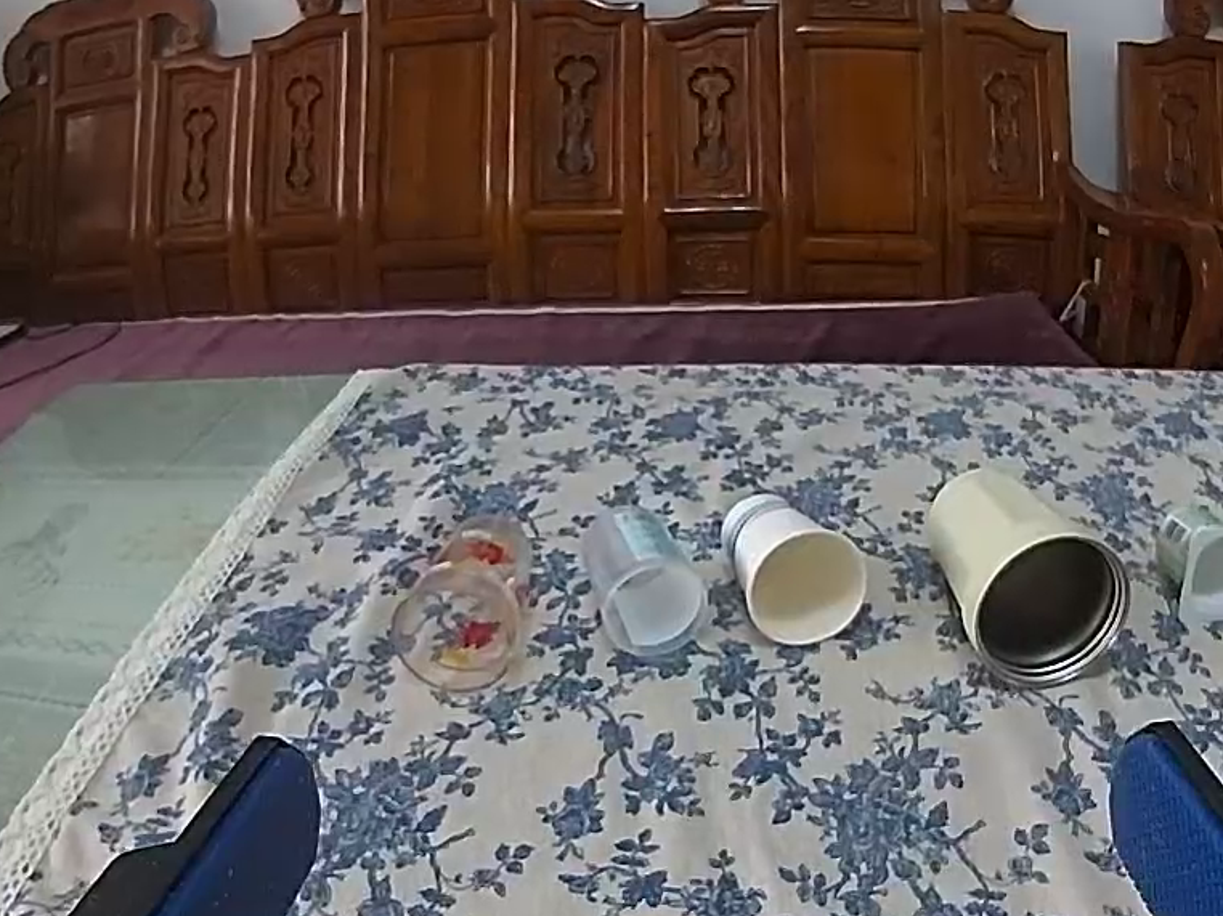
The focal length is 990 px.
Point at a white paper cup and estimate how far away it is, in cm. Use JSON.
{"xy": [803, 576], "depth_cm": 55.2}
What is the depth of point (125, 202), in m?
1.59
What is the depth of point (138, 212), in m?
1.59
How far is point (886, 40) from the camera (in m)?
1.51
